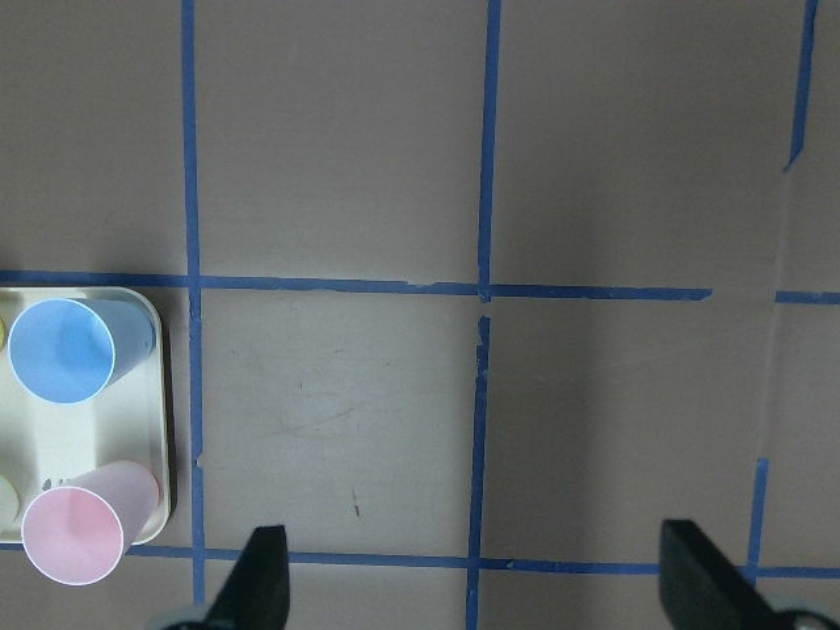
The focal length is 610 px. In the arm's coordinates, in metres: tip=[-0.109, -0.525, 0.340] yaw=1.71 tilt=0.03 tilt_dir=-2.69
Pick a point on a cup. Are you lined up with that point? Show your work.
Cup: pixel (80, 525)
Spot straight below the gripper: (446, 351)
Error right in the picture ~ -0.290 m
Error up in the picture ~ -0.124 m
Picture right, in the arm's axes = (cos(yaw), sin(yaw)) = (cos(1.71), sin(1.71)) = (-0.139, 0.990)
Picture up, in the arm's axes = (-sin(yaw), cos(yaw)) = (-0.990, -0.139)
Move = error right * picture right + error up * picture up = -0.290 * (-0.139, 0.990) + (-0.124) * (-0.990, -0.139) = (0.163, -0.270) m
Target = tip + move = (-0.109, -0.525) + (0.163, -0.270) = (0.054, -0.795) m
Distance to move = sqrt(0.163**2 + (-0.270)**2) = 0.315 m
Lined up (within 0.02 m)? 0.315 >= 0.02, so no
